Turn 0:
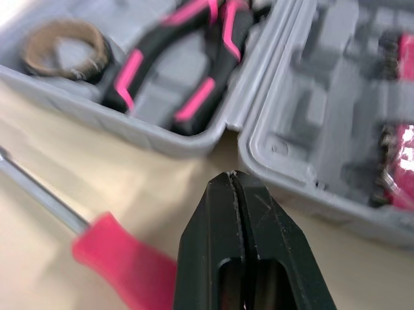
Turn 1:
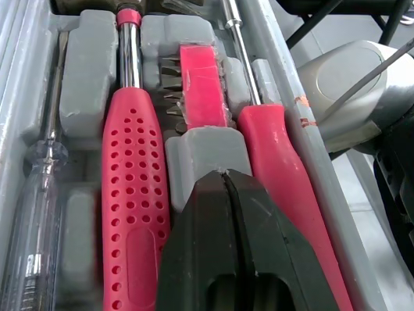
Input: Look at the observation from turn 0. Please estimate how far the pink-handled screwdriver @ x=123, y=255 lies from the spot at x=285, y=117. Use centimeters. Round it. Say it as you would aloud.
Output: Nine centimetres.
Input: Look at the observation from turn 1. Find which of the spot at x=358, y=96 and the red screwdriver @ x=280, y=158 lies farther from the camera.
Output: The spot at x=358, y=96.
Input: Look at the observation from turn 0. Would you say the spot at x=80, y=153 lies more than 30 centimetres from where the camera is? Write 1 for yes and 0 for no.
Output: 0
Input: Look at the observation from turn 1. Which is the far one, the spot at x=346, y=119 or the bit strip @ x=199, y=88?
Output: The spot at x=346, y=119.
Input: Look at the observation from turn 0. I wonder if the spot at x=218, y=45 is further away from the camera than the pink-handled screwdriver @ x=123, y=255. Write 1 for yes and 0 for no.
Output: 1
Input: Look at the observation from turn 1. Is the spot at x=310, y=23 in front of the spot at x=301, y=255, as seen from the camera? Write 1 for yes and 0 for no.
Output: 0
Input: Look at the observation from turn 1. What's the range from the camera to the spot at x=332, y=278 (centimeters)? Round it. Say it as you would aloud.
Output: Nine centimetres.
